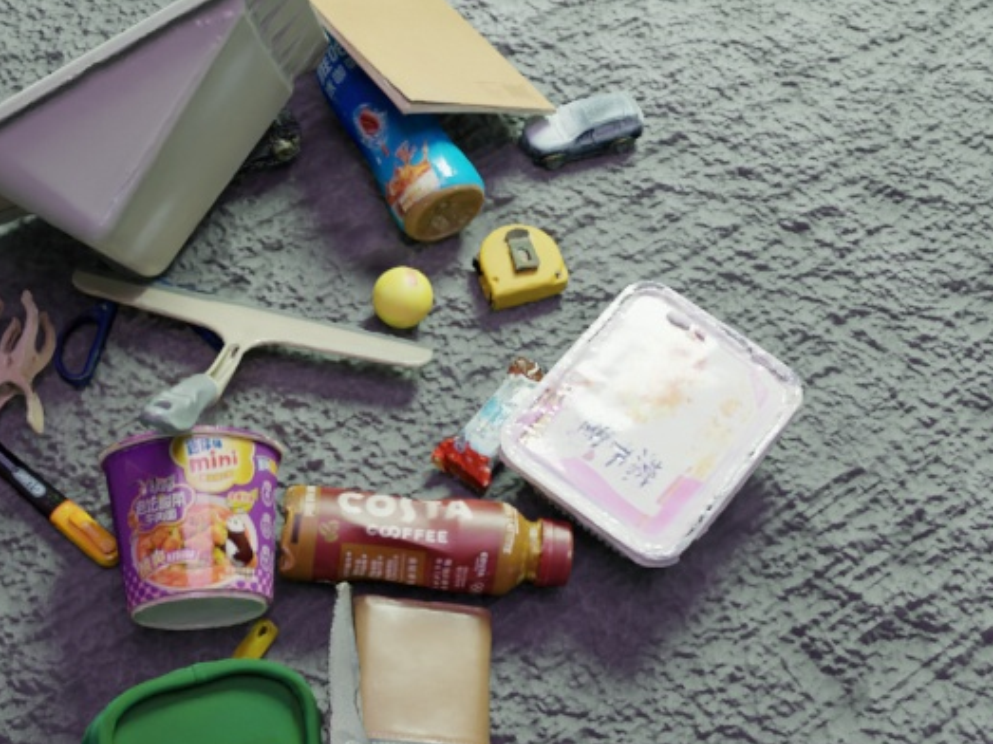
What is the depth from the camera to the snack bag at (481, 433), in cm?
112.3
